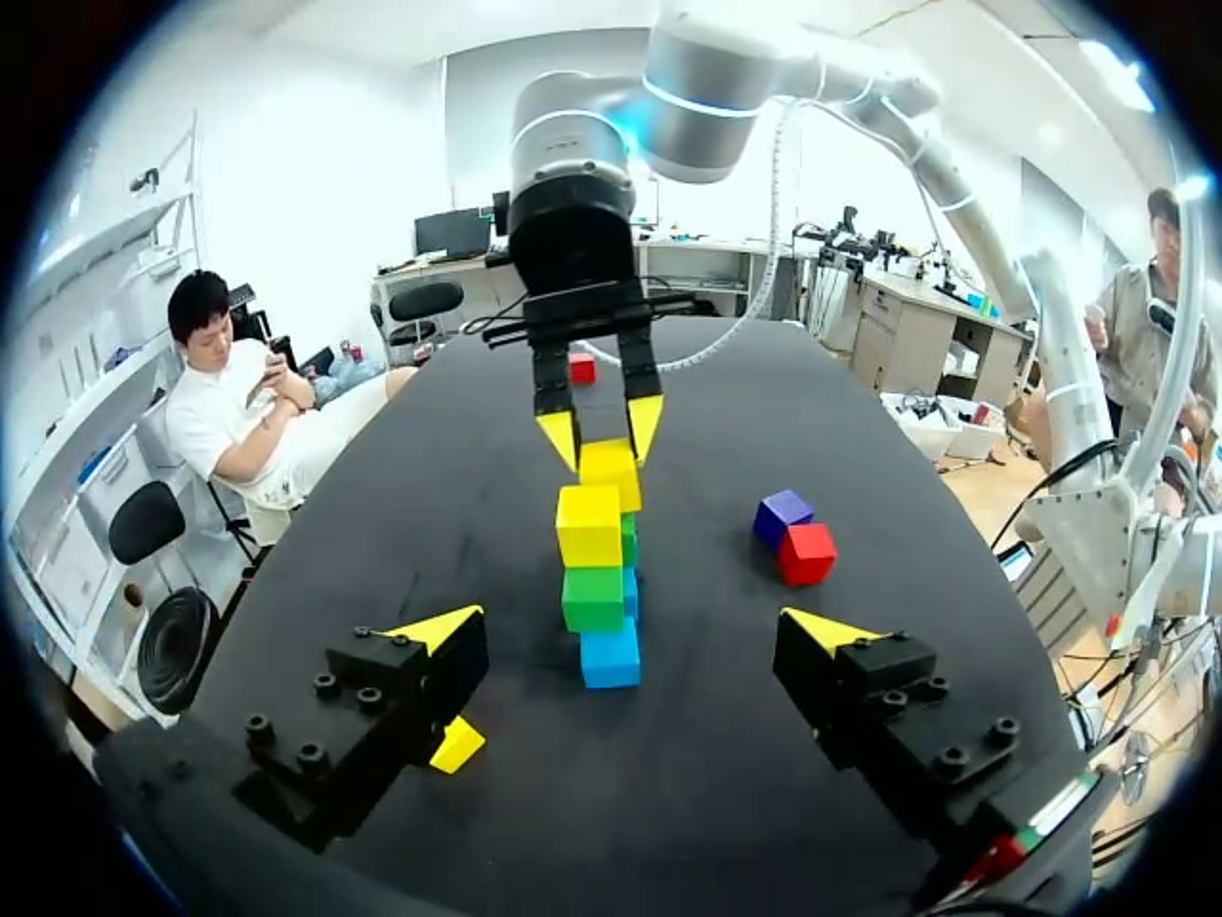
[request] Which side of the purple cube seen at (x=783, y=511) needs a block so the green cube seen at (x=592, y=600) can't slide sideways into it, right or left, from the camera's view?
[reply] Left
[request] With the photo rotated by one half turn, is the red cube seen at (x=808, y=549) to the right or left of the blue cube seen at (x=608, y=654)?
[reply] Left
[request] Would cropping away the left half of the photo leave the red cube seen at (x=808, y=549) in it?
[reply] Yes
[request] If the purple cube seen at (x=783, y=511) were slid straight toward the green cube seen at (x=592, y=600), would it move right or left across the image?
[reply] Left
